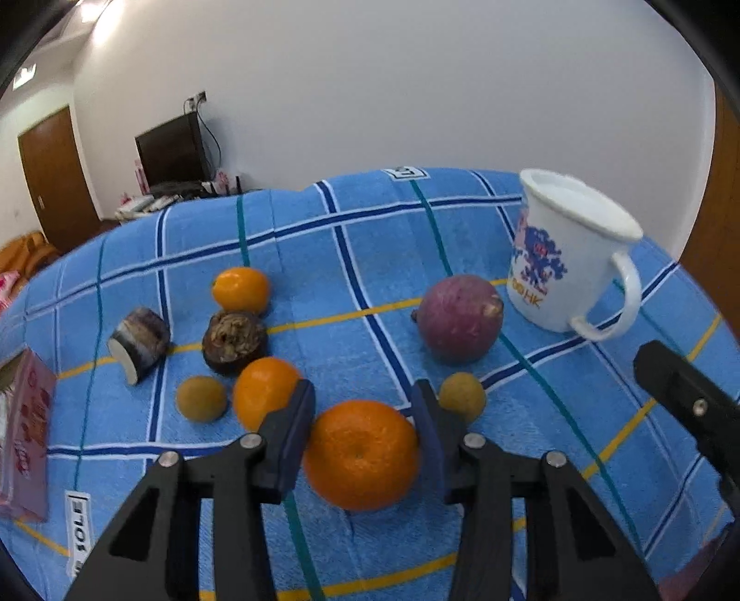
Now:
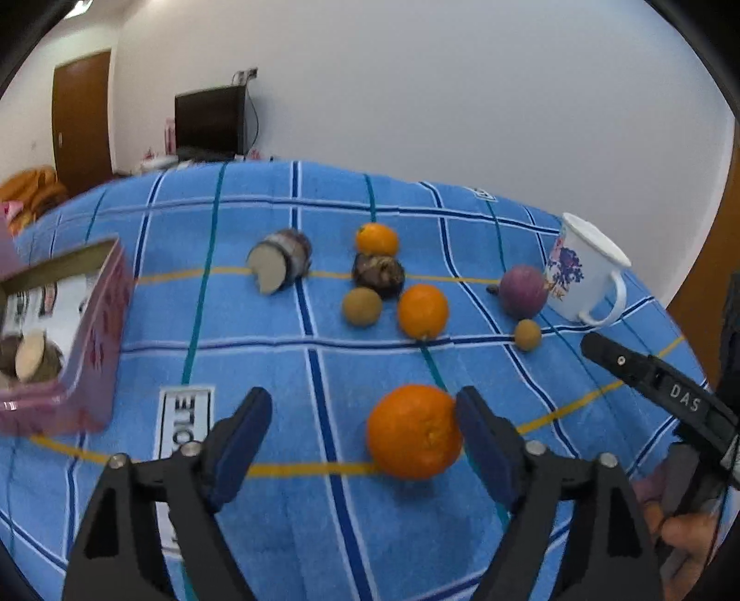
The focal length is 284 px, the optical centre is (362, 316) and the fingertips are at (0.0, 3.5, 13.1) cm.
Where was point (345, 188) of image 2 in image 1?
[212, 227]
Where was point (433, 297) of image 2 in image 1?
[271, 378]
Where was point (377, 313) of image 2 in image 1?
[218, 402]
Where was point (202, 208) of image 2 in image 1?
[92, 291]
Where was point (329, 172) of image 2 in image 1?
[197, 210]
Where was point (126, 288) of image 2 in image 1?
[44, 391]
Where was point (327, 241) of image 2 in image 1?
[198, 299]
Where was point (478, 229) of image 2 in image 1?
[398, 226]
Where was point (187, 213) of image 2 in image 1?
[81, 300]
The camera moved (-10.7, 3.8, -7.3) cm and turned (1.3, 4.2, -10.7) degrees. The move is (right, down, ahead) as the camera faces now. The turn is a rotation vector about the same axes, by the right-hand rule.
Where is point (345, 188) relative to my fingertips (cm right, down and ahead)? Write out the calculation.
In image 1: (212, 227)
Lens distortion: too large to triangulate
Depth: about 26.9 cm
Right of the camera: about -1.7 cm
Down from the camera: about -13.0 cm
Offset = (right, down, depth) - fingertips = (-1.7, -13.0, 26.9) - (0.0, 3.5, 13.1) = (-1.7, -16.5, 13.8) cm
Between the fingers? no
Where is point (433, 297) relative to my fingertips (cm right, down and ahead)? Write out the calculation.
In image 1: (271, 378)
Lens distortion: small
Corrected for the turn = (271, 378) rotated by (-1.3, -4.2, 10.7) degrees = (236, 366)
Parallax in x = 236 - 433 = -197 px
Pixels from centre = 236 - 362 = -126 px
Depth = (focal length * move right - pixels from centre * move ahead) / parallax = (284 * (-10.7) - (-126) * (-7.3)) / (-197) = (-3038.8 - 919.8) / (-197) = -3958.6 / (-197) = 20.1 cm
Right of the camera = (x - centre x) * depth / focal length = (433 - 362) * 20.1 / 284 = 5.0 cm
Down from the camera = (y - centre y) * depth / focal length = (297 - 316) * 20.1 / 284 = -1.3 cm
Offset = (right, down, depth) - fingertips = (5.0, -1.3, 20.1) - (0.0, 3.5, 13.1) = (5.0, -4.8, 7.0) cm
Between the fingers? no
